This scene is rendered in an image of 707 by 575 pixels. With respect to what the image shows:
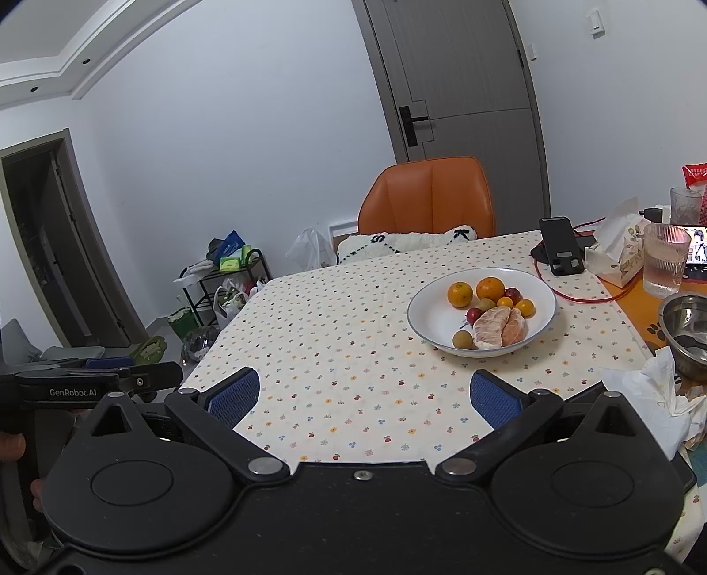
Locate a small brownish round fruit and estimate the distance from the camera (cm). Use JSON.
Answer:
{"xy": [463, 339], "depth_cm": 38.6}

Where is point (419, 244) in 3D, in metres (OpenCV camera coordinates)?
(0.164, -0.140, 0.967)

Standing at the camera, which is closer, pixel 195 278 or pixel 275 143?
pixel 275 143

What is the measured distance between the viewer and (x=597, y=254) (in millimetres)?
435

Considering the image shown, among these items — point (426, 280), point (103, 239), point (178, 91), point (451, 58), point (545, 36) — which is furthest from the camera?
point (103, 239)

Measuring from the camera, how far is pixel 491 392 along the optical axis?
0.361ft

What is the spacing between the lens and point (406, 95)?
158.7 centimetres

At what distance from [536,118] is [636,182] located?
93.5 centimetres

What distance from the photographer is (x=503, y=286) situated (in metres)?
0.451

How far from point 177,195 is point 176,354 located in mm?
1161

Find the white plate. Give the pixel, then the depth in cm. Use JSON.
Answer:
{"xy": [431, 319], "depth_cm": 46.9}

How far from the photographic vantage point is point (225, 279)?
213.6 centimetres

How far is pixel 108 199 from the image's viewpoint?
2.096m

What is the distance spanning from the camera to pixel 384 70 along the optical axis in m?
1.530

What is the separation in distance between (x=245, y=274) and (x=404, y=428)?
1926 mm

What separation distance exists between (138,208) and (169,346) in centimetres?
112.2

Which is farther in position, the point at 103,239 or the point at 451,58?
the point at 103,239

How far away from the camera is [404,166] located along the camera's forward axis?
3.484ft

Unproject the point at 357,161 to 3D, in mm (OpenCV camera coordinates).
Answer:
(-37, -758, 1821)
